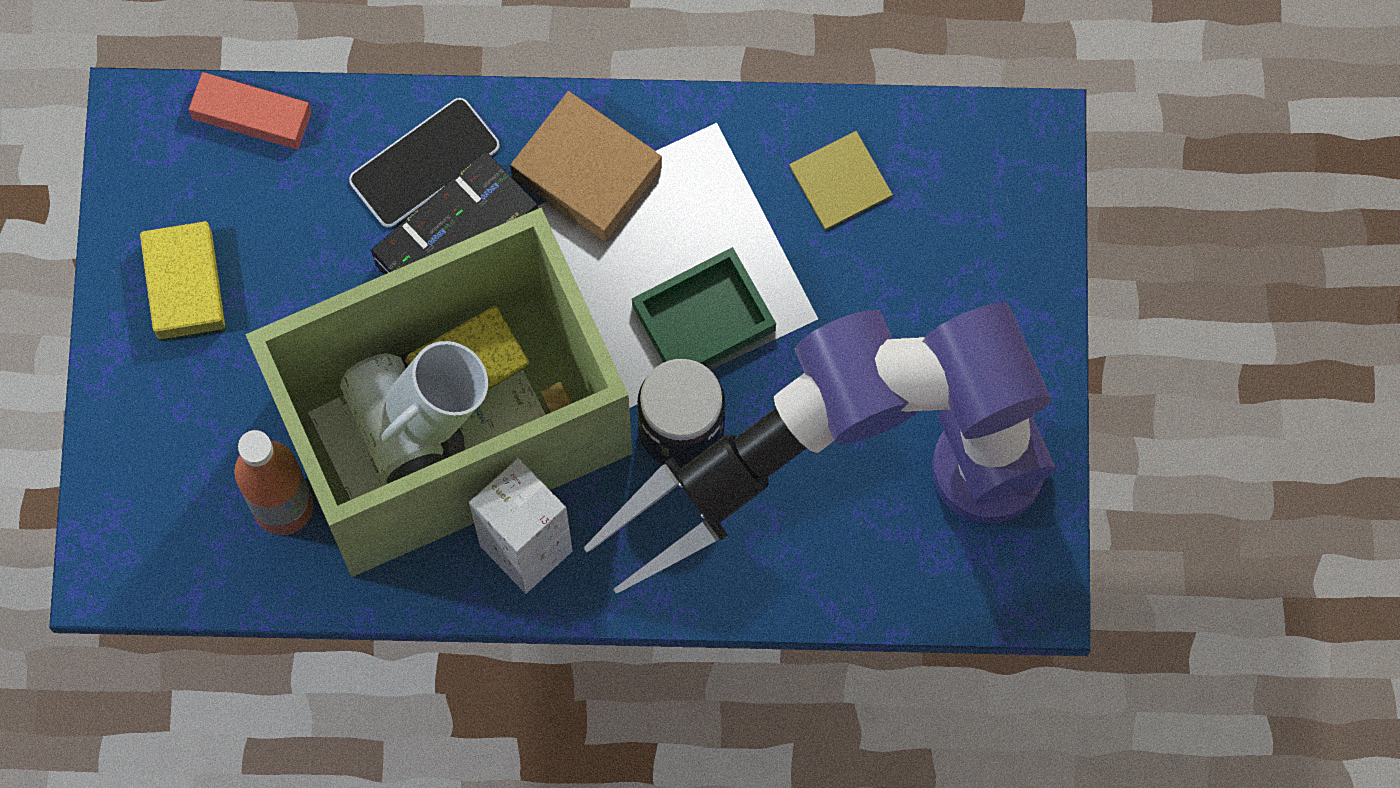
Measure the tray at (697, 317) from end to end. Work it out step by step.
Physical size ≈ 11.7 cm
Edges: (652, 341), (755, 287)
Size in pixels = √((755 - 652)² + (341 - 287)²) = 116 px
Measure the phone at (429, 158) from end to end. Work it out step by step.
Physical size ≈ 14.6 cm
Edges: (366, 205), (482, 120)
Size in pixels = √((482 - 366)² + (205 - 120)²) = 144 px
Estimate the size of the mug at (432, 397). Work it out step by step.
Physical size ≈ 10.5 cm
Edges: (401, 435), (472, 351)
Size in pixels = √((472 - 401)² + (435 - 351)²) = 110 px
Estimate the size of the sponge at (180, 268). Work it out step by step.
Physical size ≈ 11.1 cm
Edges: (175, 226), (190, 335)
Size in pixels = √((190 - 175)² + (335 - 226)²) = 110 px
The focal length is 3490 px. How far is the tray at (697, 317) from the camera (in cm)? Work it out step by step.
Depth = focal length · physical size / size in pixels = 3490 · 11.7 / 116 = 352.0 cm
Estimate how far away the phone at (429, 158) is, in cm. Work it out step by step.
Depth = focal length · physical size / size in pixels = 3490 · 14.6 / 144 = 353.8 cm
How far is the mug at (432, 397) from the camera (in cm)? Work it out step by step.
Depth = focal length · physical size / size in pixels = 3490 · 10.5 / 110 = 333.1 cm
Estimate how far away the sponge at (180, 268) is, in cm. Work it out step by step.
Depth = focal length · physical size / size in pixels = 3490 · 11.1 / 110 = 352.2 cm
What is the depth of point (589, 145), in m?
3.481
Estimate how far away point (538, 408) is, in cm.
343.2
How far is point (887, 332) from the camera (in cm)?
306.7
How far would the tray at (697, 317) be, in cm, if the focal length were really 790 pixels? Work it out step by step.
Depth = focal length · physical size / size in pixels = 790 · 11.7 / 116 = 79.7 cm
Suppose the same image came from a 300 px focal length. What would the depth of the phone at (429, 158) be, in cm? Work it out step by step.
Depth = focal length · physical size / size in pixels = 300 · 14.6 / 144 = 30.4 cm
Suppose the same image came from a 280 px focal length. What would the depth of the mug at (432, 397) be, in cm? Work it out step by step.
Depth = focal length · physical size / size in pixels = 280 · 10.5 / 110 = 26.7 cm
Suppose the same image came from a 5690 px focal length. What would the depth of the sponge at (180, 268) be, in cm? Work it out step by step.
Depth = focal length · physical size / size in pixels = 5690 · 11.1 / 110 = 574.2 cm
